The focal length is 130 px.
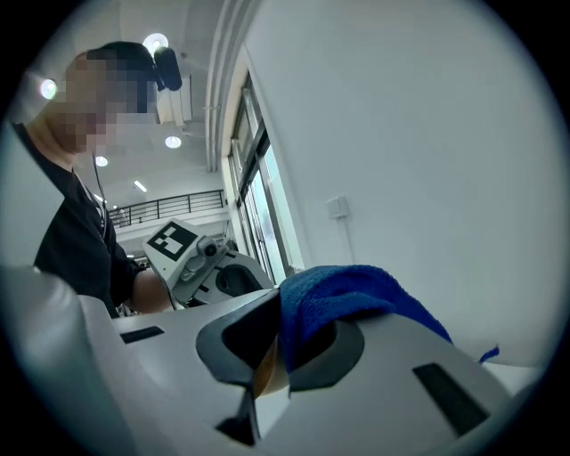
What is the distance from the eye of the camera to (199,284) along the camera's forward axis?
0.468 ft

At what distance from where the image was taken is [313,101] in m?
0.525

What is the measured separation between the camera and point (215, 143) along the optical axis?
4006 mm

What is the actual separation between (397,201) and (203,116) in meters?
4.915

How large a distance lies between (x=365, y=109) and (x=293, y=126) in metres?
0.465

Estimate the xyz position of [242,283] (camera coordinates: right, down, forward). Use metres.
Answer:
(-0.061, 0.087, 0.181)

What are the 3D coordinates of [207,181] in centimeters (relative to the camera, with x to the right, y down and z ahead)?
(-283.1, -158.2, 442.8)

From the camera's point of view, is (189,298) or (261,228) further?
(261,228)

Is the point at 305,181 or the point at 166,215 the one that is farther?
the point at 166,215

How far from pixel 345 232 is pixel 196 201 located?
201.80 inches

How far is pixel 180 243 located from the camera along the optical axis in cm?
14.7

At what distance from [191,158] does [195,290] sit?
5.664m

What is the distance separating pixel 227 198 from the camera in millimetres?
4292

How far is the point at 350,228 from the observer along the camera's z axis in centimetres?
53.1

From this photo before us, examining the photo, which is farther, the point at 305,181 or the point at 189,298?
the point at 305,181

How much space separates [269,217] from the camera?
2.137 metres

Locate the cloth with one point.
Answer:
(343, 293)

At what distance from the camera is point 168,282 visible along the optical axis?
0.384 feet
